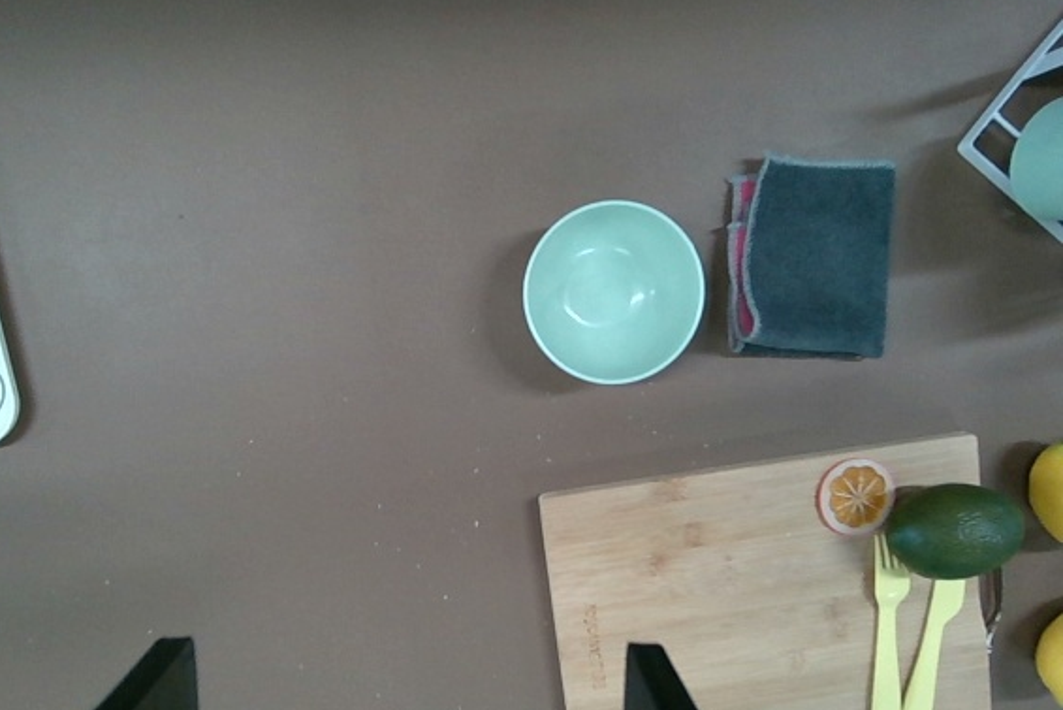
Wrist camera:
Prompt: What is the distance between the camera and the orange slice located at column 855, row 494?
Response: 53.5 centimeters.

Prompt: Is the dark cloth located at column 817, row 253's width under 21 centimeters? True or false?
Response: True.

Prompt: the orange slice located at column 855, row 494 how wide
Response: 5.8 centimeters.

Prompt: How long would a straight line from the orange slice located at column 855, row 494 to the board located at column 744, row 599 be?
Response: 11.3 centimeters.

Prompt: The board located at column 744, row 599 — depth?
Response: 54.8 centimeters.

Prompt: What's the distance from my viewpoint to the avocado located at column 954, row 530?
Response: 48.3 centimeters.

